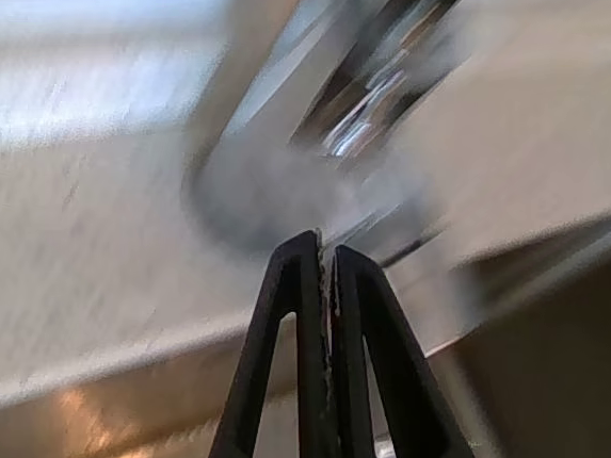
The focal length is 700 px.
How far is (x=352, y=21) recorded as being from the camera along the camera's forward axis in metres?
0.21

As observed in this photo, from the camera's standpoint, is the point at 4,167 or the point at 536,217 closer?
the point at 4,167

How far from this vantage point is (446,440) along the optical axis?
0.09 meters

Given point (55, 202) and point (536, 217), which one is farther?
point (536, 217)

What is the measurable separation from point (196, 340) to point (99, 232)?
0.173ft

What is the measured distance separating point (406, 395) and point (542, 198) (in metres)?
0.28

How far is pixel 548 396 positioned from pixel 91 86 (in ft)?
1.26

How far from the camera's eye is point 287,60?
0.772 feet

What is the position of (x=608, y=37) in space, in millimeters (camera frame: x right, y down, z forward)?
(170, -108, 416)

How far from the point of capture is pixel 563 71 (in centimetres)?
41.4

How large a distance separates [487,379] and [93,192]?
37.7 centimetres

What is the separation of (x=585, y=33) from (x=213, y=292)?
27.0 centimetres

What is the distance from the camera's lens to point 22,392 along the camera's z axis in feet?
0.70

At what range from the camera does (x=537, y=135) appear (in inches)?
15.05

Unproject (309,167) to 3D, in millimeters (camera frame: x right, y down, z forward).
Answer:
(0, -21, 251)

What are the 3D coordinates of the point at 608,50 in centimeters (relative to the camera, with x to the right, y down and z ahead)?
(17.5, -10.3, 42.6)

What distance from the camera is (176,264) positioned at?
25.5 centimetres

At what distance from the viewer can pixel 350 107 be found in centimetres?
22.9

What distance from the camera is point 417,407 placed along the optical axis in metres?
0.10

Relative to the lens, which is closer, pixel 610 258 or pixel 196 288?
pixel 196 288
